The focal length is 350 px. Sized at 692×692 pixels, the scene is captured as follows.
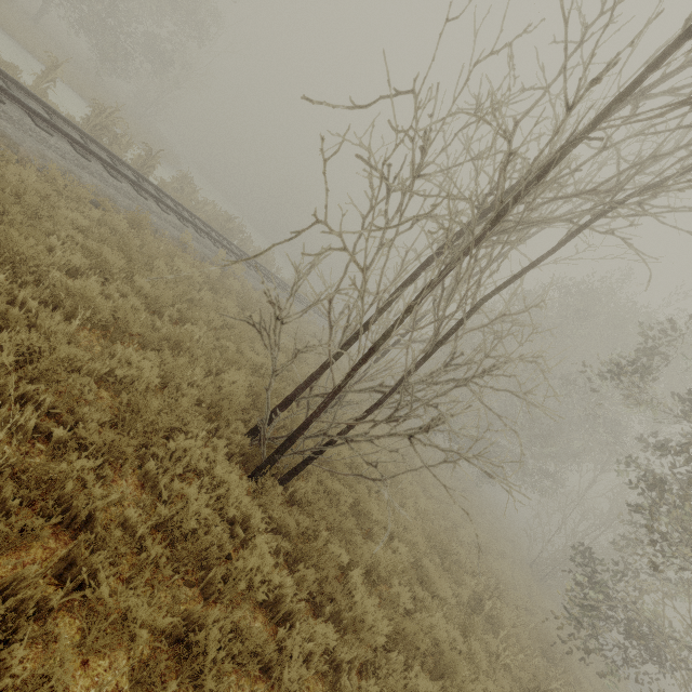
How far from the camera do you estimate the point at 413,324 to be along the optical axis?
6168 mm

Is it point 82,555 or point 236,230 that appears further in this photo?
point 236,230

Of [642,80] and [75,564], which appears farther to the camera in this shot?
[642,80]

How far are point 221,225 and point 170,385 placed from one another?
1781 centimetres

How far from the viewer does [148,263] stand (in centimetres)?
841

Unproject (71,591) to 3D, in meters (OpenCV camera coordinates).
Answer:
(-2.25, 2.02, 2.84)

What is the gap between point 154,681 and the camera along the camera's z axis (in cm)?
276

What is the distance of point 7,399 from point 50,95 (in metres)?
19.7

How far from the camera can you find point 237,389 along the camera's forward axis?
6668 mm

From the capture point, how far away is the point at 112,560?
3047 mm

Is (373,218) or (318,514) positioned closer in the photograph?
(373,218)

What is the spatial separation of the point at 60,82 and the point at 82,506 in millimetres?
25787

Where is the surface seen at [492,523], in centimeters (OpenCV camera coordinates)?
(873, 1060, 2062)

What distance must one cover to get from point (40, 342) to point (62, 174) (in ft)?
21.6

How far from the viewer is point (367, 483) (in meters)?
9.17

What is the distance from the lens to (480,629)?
8.05 m

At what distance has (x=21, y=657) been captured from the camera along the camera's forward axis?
2359 mm

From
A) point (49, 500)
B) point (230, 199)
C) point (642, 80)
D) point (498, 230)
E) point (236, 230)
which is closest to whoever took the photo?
point (49, 500)

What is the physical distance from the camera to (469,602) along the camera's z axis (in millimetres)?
9102

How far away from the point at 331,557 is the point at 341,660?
3.89 feet

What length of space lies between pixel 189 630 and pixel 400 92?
16.5 ft

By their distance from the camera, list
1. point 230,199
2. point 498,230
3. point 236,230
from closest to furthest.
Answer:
point 498,230, point 236,230, point 230,199

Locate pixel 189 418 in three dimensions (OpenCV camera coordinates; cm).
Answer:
(-225, 105, 498)
